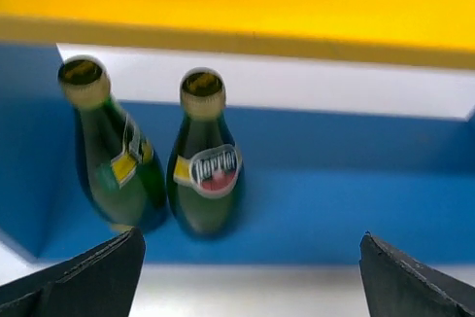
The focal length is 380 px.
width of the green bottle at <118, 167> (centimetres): 5
